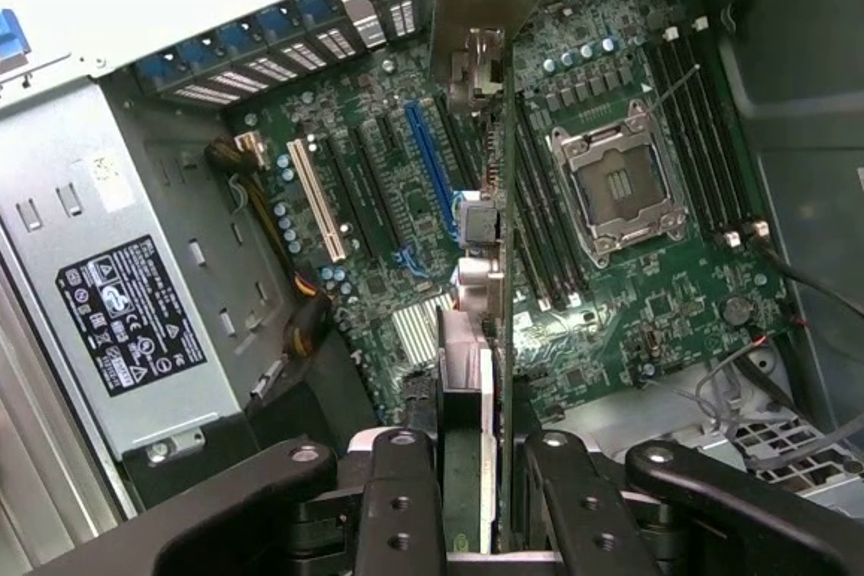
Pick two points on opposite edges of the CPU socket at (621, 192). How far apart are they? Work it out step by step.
Real span ~ 8.3 cm
Endpoints: (600, 126), (638, 241)
Span in the image = sqrt((638 - 600)**2 + (241 - 126)**2) = 121 px
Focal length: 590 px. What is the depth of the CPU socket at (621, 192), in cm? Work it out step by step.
Distance from the camera = focal length * real span / span in the image = 590 * 8.3 / 121 = 40.5 cm
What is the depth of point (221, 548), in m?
0.09
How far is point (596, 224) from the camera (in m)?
0.41
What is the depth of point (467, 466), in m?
0.13
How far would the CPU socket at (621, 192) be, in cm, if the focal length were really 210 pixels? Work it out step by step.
Distance from the camera = focal length * real span / span in the image = 210 * 8.3 / 121 = 14.4 cm
